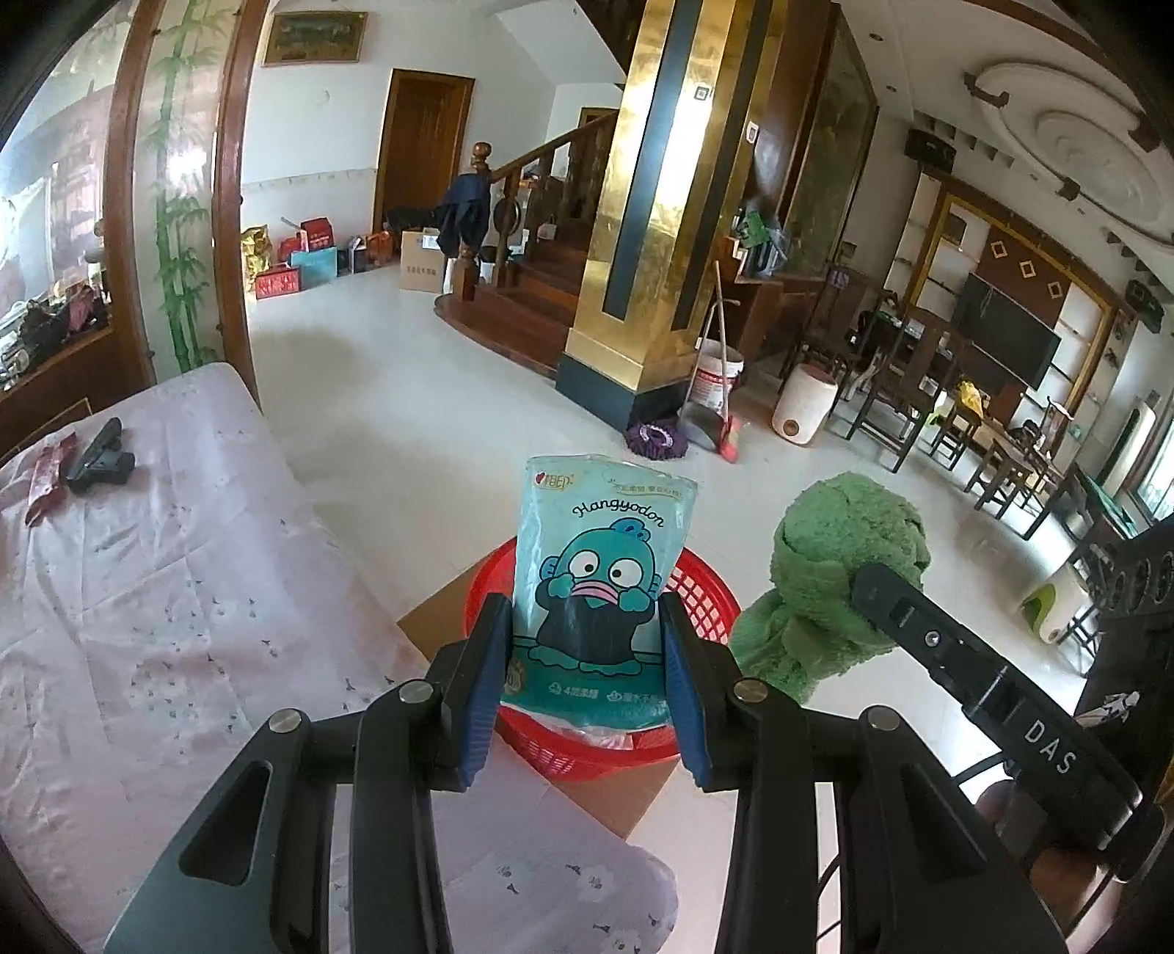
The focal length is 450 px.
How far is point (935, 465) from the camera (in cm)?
274.9
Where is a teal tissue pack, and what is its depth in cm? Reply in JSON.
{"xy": [605, 528], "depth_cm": 10.6}
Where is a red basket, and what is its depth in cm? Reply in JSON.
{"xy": [703, 584], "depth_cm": 36.5}
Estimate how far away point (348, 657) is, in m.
0.262
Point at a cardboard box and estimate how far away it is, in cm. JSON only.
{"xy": [422, 266], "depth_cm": 304.6}
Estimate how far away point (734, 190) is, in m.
1.569
